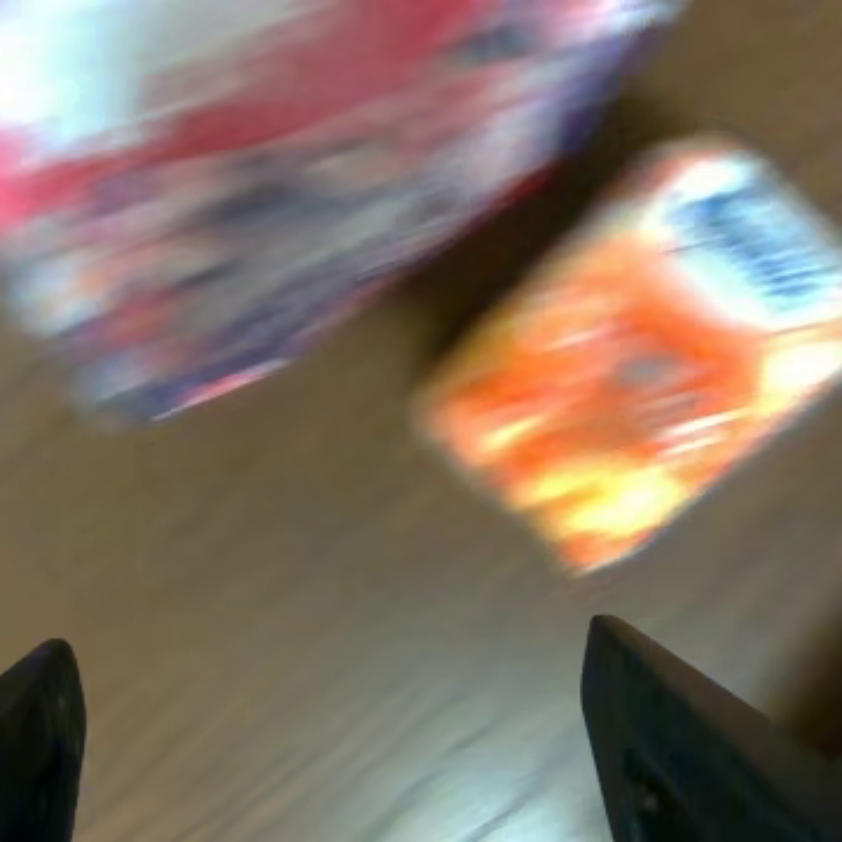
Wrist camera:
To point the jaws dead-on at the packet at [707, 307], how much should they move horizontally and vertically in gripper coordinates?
0.072 meters to the right; 0.032 meters up.
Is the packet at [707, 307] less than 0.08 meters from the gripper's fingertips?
No.
